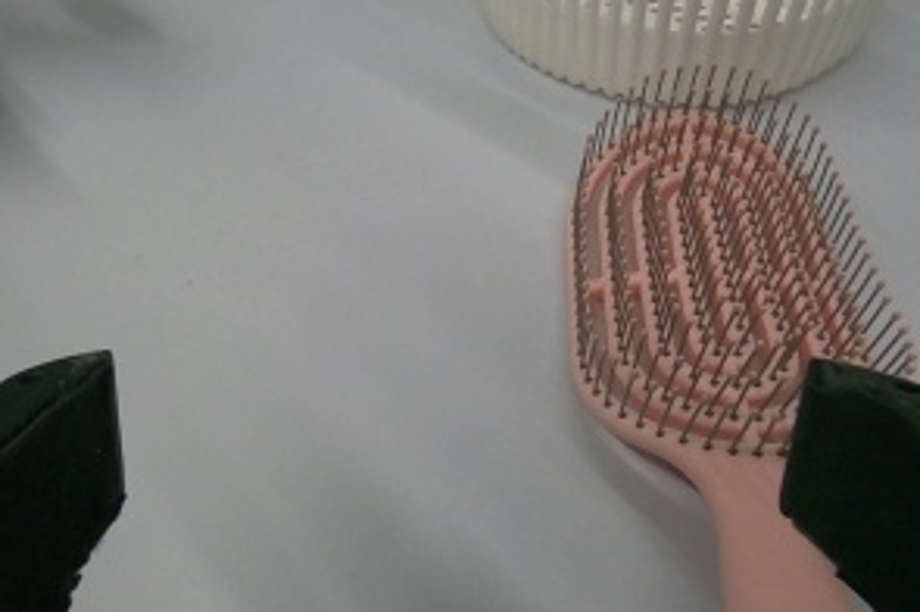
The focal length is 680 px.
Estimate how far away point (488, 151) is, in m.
0.245
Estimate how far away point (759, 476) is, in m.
0.137
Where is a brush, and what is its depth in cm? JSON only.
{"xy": [721, 276], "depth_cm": 17.8}
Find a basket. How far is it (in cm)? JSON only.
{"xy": [687, 7], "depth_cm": 20.9}
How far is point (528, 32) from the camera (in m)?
0.258
